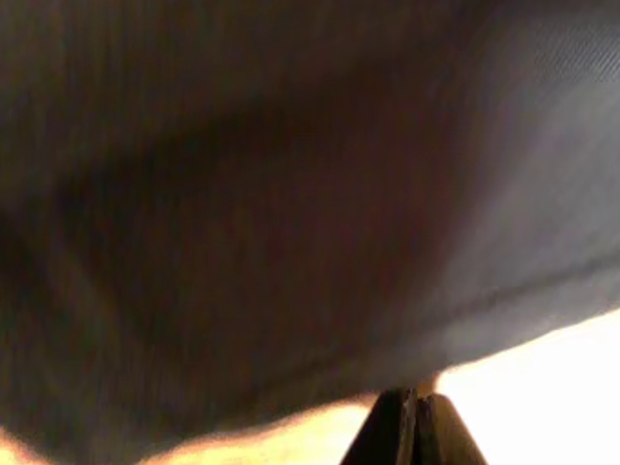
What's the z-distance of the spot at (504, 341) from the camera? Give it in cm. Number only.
8.6
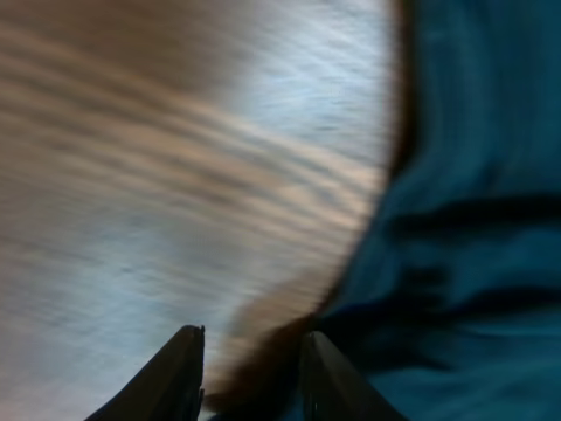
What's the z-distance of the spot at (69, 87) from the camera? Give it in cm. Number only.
10.2
